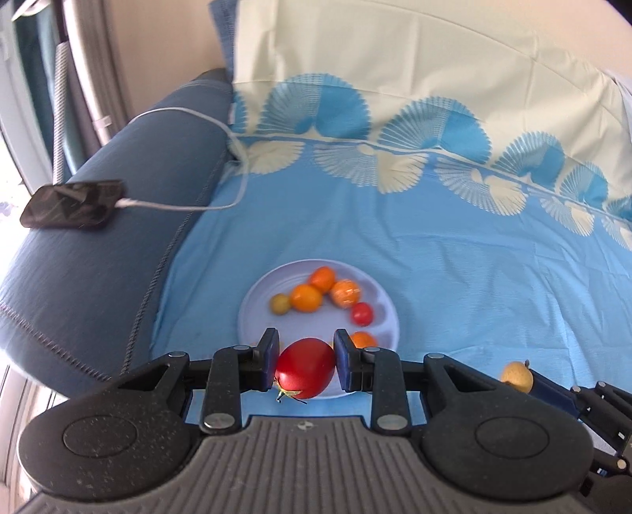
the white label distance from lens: Not found.
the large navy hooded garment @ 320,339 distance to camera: No large navy hooded garment in view.
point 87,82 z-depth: 0.479 metres.
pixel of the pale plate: 379,293
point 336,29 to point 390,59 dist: 0.133 metres.
